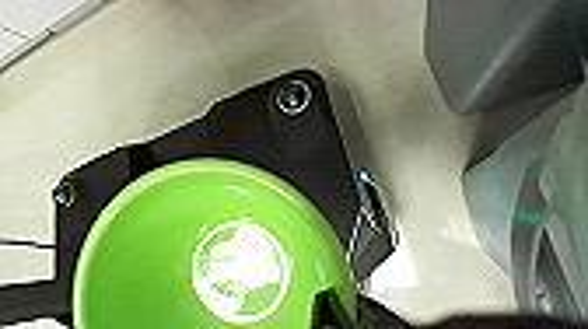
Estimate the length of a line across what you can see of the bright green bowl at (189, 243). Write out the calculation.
True size ~ 12.1 cm
Edge pixels: (85, 243), (337, 243)
Apparent size = 337 - 85 = 252 px
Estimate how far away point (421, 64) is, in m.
0.705
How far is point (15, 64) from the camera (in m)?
1.265
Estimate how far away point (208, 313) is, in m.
0.166
